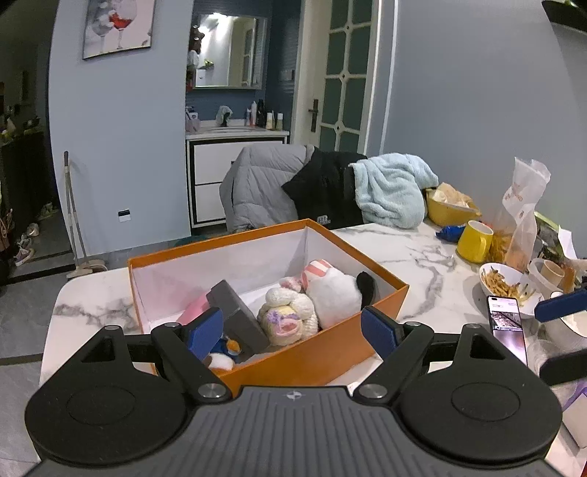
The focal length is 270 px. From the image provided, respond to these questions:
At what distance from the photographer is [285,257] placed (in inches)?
16.19

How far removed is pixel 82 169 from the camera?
47.47 inches

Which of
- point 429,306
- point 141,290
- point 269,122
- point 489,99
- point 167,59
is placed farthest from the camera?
point 269,122

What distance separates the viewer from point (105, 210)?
138.9cm

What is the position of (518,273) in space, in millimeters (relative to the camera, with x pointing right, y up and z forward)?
(492, -59, 449)

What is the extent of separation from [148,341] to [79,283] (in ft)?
1.517

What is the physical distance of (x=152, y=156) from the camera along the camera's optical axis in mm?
1406

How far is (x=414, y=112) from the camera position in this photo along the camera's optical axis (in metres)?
1.050

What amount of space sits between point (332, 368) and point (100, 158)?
1.653 m

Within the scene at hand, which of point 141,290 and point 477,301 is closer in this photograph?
point 141,290

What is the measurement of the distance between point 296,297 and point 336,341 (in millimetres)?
88

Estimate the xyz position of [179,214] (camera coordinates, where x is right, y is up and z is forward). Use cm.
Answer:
(-74.3, 20.3, 165.6)

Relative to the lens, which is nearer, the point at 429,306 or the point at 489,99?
the point at 429,306

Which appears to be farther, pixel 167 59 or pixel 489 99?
pixel 167 59

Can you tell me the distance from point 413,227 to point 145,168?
1.469m

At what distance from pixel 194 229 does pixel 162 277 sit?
1531 mm

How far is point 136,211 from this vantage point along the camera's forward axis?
4.937ft

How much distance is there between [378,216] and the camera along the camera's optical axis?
733 mm

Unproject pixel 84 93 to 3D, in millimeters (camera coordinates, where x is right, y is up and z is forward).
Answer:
(-1189, 865, 1019)

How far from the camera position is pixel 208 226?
1802 millimetres

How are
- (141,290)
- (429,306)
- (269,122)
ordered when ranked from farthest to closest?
(269,122) > (429,306) > (141,290)

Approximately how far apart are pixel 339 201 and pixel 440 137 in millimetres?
573

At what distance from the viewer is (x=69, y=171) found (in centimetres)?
116.7
